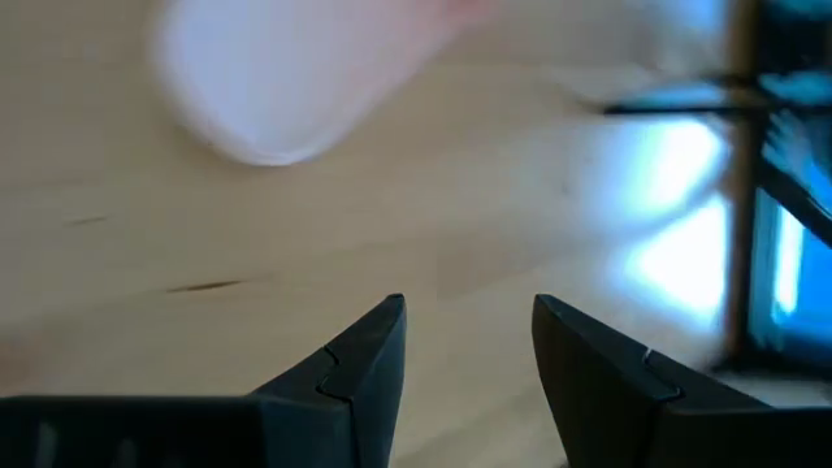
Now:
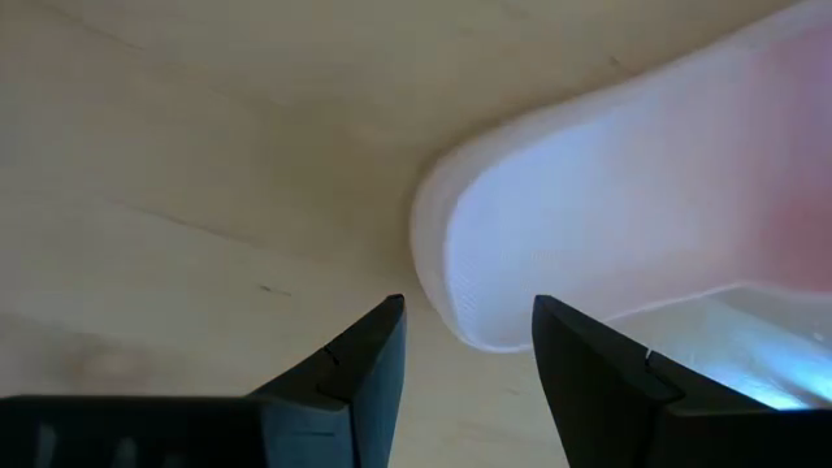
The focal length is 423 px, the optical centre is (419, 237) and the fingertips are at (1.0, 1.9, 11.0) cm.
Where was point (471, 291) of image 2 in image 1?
[240, 116]
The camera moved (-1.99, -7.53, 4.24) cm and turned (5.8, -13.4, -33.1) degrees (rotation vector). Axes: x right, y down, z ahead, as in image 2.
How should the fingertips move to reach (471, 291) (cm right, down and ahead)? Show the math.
Same point in image 1: (240, 116)
Lens distortion: small
Corrected for the turn = (240, 116) rotated by (-5.8, 13.4, 33.1) degrees = (421, 119)
Parallax in y = 119 - 291 = -172 px
Pixels from centre = 119 - 237 = -118 px
Depth = (focal length * move down - pixels from centre * move ahead) / parallax = (423 * (-7.53) - (-118) * 4.24) / (-172) = (-3185.19 - (-500.32)) / (-172) = -2684.87 / (-172) = 15.6 cm
Right of the camera = (x - centre x) * depth / focal length = (471 - 419) * 15.6 / 423 = 1.9 cm
Down from the camera = (y - centre y) * depth / focal length = (291 - 237) * 15.6 / 423 = 2.0 cm
From the fingertips = (right, down, depth) - fingertips = (1.9, 2.0, 15.6) - (1.0, 1.9, 11.0) = (0.9, 0.1, 4.6) cm
Between the fingers? no
